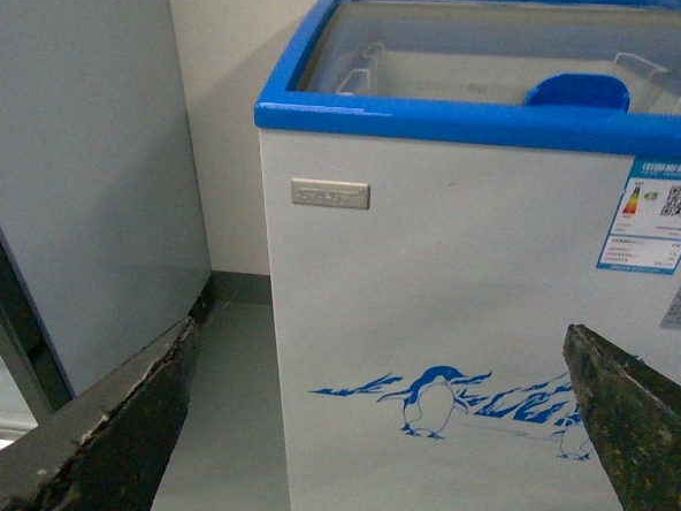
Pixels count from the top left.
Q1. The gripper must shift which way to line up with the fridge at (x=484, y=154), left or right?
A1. right

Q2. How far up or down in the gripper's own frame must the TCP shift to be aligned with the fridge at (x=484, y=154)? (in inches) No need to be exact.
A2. 2 in down

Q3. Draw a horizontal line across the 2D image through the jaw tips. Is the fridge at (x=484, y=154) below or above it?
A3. above

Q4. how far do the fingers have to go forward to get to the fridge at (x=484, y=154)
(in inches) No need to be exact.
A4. 11 in

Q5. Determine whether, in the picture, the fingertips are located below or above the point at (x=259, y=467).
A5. above

